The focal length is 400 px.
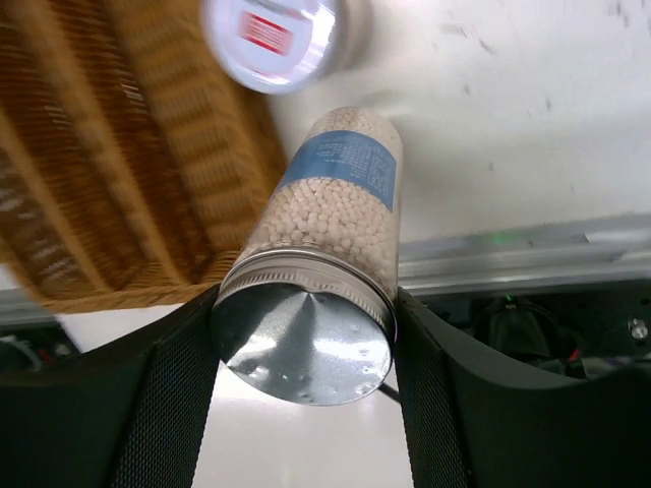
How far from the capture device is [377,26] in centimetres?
25.0

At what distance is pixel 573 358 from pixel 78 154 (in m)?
0.412

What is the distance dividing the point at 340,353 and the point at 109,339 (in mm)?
466

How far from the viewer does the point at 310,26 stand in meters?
0.174

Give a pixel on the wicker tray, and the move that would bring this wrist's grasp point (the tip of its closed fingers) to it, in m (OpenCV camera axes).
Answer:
(92,153), offset (-0.199, -0.102, 0.197)

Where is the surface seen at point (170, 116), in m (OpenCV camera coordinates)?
(-0.122, -0.105, 0.311)

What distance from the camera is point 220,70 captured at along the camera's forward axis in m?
0.229

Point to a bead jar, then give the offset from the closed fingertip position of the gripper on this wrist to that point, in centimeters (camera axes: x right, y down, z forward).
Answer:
(335, 204), offset (1.0, -3.2, -1.1)

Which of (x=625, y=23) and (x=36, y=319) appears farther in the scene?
(x=36, y=319)

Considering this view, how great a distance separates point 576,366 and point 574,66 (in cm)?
17.8

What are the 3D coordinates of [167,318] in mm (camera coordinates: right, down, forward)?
(-44, 19, 109)

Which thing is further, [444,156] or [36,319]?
[36,319]

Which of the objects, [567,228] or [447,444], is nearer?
[447,444]

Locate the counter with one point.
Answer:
(529, 133)

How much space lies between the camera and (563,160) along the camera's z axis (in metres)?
0.261

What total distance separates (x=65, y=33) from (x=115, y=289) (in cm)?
20.5

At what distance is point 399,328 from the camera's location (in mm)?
126

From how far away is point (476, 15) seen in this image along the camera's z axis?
23.4 centimetres

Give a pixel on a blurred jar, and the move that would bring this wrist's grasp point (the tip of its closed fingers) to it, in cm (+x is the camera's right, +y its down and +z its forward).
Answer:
(270, 36), offset (-1.9, -11.4, 3.1)

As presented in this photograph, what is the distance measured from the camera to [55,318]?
0.499m

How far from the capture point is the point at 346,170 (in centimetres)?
15.8
